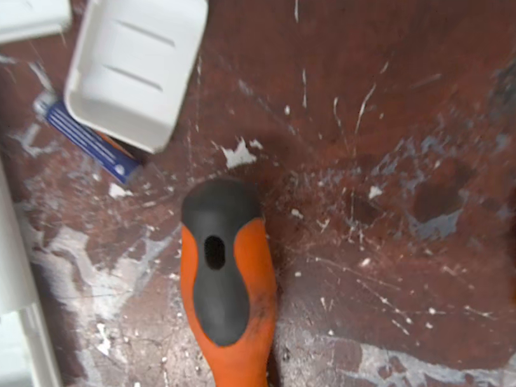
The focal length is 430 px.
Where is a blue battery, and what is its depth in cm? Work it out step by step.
Position in the image: (91, 140)
Endpoints: (39, 97), (131, 174)
Size in the image = sqrt((131 - 39)**2 + (174 - 97)**2) = 120 px
True size ~ 4.3 cm
Distance = focal length * true size / size in the image = 430 * 4.3 / 120 = 15.4 cm
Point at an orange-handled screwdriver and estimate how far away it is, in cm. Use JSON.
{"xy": [230, 312], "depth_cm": 13.4}
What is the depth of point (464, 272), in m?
0.16
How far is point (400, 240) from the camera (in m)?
0.16
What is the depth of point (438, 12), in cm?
14.8
